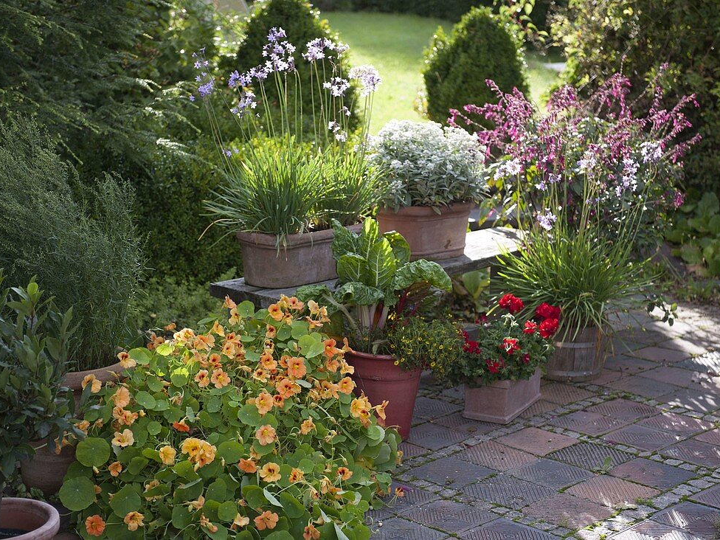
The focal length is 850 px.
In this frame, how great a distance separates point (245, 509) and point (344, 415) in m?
0.61

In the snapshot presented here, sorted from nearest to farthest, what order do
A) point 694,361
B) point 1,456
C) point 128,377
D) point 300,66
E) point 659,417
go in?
point 1,456 → point 128,377 → point 659,417 → point 694,361 → point 300,66

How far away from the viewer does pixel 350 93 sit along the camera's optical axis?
7164mm

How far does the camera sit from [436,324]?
391 centimetres

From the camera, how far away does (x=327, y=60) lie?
6959mm

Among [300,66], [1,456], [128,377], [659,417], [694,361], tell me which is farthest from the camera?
[300,66]

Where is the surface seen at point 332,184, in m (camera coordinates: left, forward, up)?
(0.14, 4.21, 0.43)

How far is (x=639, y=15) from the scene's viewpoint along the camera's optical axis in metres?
6.91

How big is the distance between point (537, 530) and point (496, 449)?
0.73 meters

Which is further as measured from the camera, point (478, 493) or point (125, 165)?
point (125, 165)

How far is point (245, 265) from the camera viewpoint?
4.22m

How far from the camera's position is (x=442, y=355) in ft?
12.4

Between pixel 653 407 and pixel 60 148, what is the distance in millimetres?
3378

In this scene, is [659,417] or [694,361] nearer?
[659,417]

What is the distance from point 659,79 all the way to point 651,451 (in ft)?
11.9

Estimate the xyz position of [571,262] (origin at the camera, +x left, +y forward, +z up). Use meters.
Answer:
(-1.14, 4.62, 0.04)

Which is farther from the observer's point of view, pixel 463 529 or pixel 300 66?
pixel 300 66

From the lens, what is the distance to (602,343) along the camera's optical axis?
4.82m

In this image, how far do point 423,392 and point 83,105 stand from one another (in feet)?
8.07

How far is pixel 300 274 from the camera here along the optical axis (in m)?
4.15

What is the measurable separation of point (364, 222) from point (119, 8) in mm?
1836

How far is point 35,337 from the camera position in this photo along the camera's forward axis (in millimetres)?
2483

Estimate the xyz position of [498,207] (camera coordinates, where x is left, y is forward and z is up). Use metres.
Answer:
(-1.01, 6.26, 0.46)
